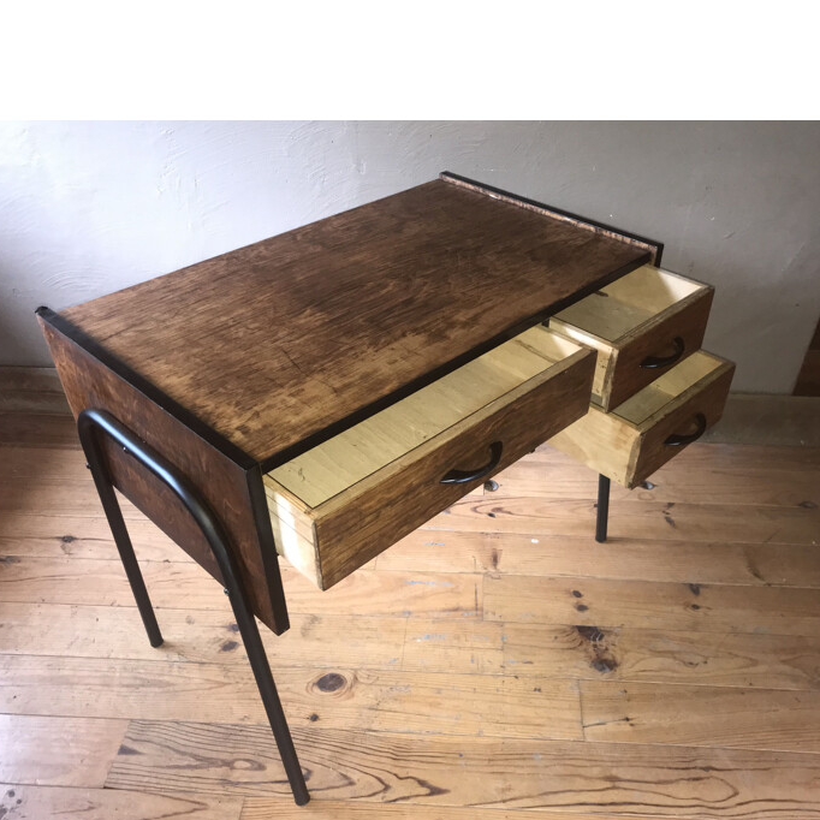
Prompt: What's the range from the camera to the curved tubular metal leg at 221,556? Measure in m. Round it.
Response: 1.6

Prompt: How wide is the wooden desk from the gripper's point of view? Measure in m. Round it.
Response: 0.9

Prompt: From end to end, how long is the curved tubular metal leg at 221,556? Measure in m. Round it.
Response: 0.6

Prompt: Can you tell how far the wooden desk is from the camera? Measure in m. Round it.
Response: 1.7

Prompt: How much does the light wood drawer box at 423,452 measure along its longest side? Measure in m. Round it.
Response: 0.5

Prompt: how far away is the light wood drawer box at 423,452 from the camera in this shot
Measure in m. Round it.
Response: 1.7

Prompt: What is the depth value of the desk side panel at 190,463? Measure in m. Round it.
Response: 1.6

